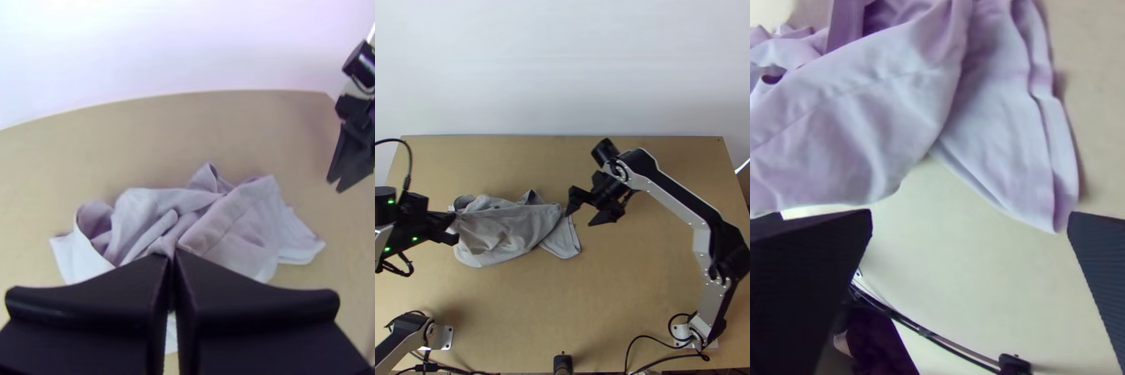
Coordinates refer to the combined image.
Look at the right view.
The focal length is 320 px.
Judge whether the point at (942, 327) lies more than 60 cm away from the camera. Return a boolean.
False
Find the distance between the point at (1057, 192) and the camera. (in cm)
20.9 cm
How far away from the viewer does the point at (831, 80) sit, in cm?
17.7 cm
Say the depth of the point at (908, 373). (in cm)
176.0 cm
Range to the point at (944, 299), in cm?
39.3 cm
